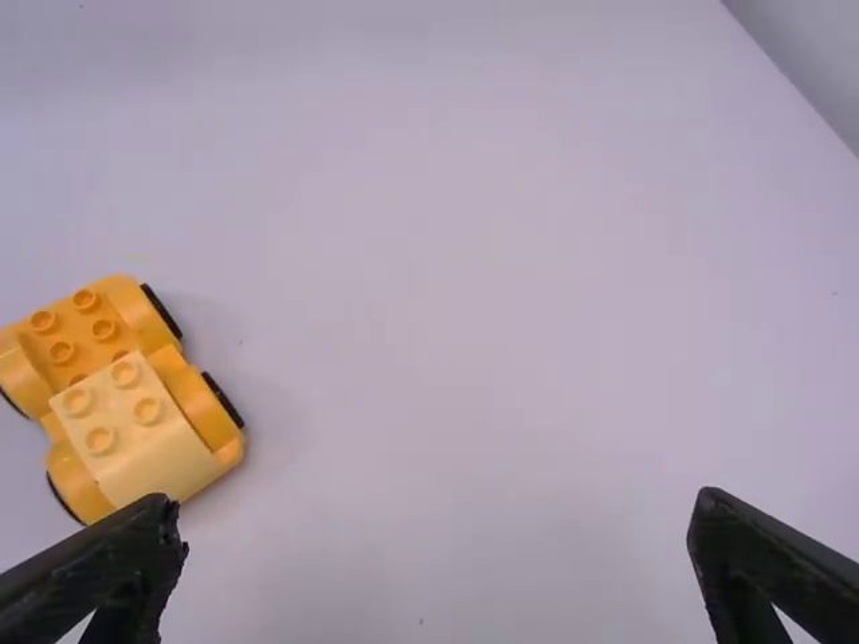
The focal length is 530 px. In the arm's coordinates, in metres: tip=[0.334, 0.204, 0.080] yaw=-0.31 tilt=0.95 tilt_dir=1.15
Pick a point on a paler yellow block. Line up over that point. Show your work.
Paler yellow block: at (141, 430)
Spot straight below the gripper: (390, 566)
Error right in the image ≈ -0.086 m
Error up in the image ≈ 0.039 m
Image right, in the arm's axes = (cos(yaw), sin(yaw)) = (cos(-0.31), sin(-0.31)) = (0.952, -0.305)
Image up, in the arm's axes = (-sin(yaw), cos(yaw)) = (0.305, 0.952)
Move = error right × image right + error up × image up = -0.086 × (0.952, -0.305) + 0.039 × (0.305, 0.952) = (-0.070, 0.063) m
New position = tip + move = (0.334, 0.204) + (-0.070, 0.063) = (0.264, 0.267) m
Distance to move = √((-0.070)² + 0.063²) = 0.094 m
Lined up before the move (within 0.02 m)? 0.094 ≥ 0.02, so no
